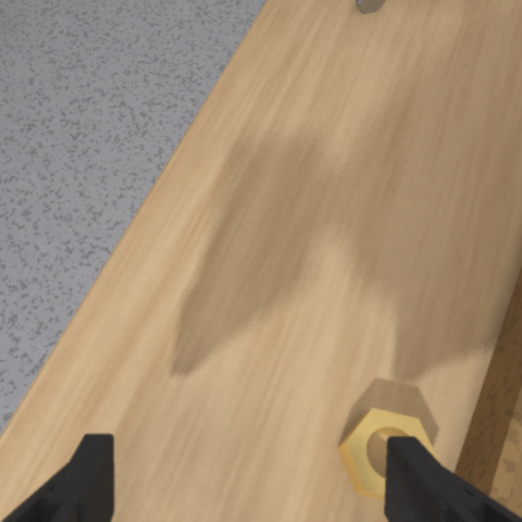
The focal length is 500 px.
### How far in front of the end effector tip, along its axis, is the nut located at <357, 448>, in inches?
Approximately 1.4 in.

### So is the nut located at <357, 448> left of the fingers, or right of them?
Looks like right.

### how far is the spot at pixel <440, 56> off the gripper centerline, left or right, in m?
Just about 0.111 m to the right.

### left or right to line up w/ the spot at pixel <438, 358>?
Right!

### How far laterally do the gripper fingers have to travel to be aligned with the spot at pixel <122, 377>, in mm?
For the spot at pixel <122, 377>: 42 mm to the left.

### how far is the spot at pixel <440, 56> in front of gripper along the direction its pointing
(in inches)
Approximately 6.1 in.

